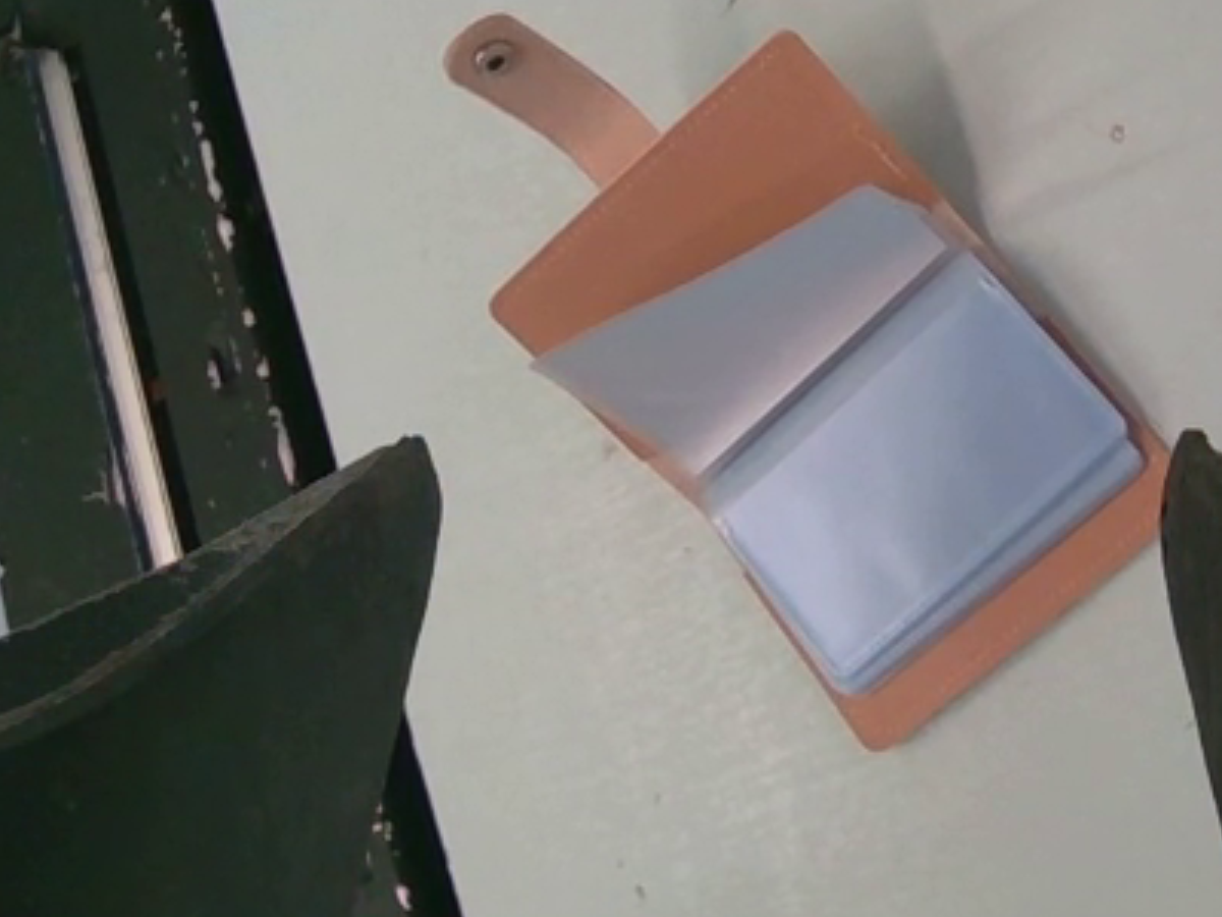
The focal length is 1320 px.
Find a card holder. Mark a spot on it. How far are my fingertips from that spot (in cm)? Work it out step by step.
Where the fingertips would meet: at (794, 477), depth: about 14.9 cm
Card holder: at (765, 304), depth: about 33.3 cm
Forward = object depth - fingertip depth = 33.3 - 14.9 = 18.4 cm
Right of the fingertips: about -0.9 cm
Down from the fingertips: about -2.3 cm
Distance = sqrt(forward^2 + right^2 + down^2) = sqrt(18.4^2 + (-0.9)^2 + (-2.3)^2) = 18.6 cm
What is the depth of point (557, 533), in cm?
37.2
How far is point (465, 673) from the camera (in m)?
0.375
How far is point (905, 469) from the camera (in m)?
0.328
